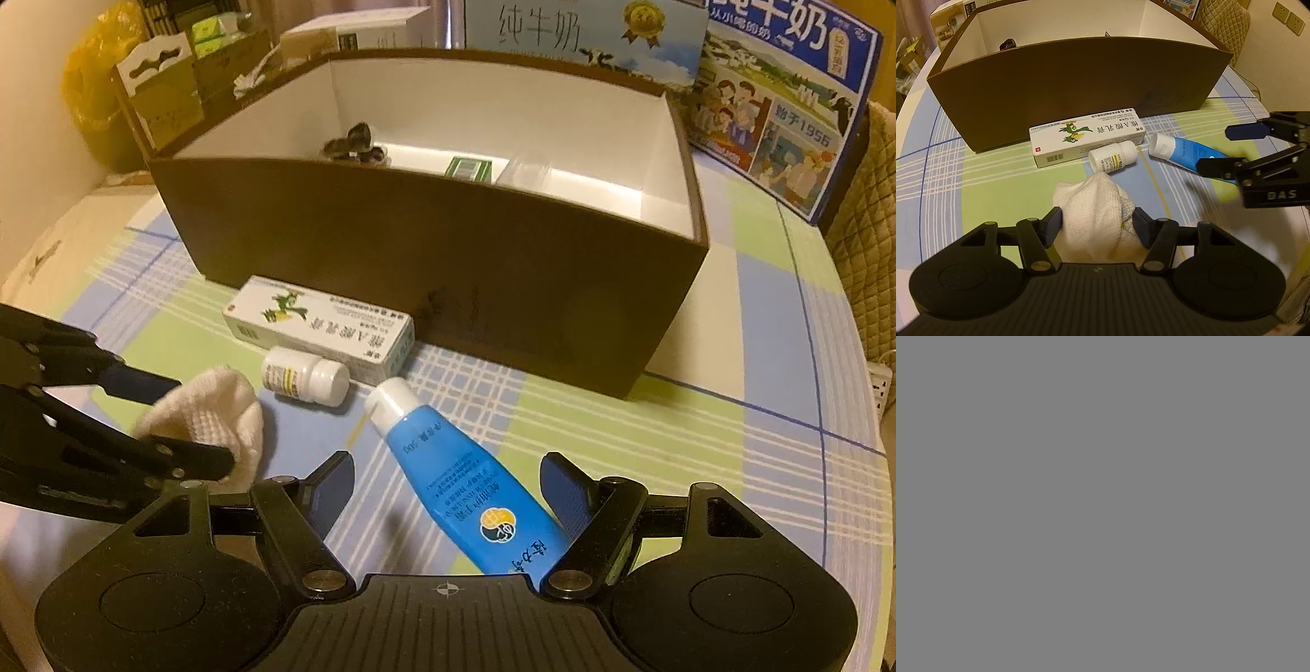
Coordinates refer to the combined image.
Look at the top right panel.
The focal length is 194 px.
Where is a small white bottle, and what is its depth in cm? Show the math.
Pixel: (1113, 157)
Edges: (1109, 145), (1117, 170)
Apparent size = √((1117 − 1109)² + (170 − 145)²) = 26 px
Real size ≈ 2.7 cm
Depth = focal length × real size ÷ apparent size = 194 × 2.7 ÷ 26 = 20.1 cm
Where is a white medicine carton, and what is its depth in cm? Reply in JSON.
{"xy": [1087, 137], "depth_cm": 20.0}
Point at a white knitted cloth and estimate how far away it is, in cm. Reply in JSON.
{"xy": [1095, 206], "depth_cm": 13.8}
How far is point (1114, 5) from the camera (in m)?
0.29
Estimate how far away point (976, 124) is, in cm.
16.7
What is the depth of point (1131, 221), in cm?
14.0
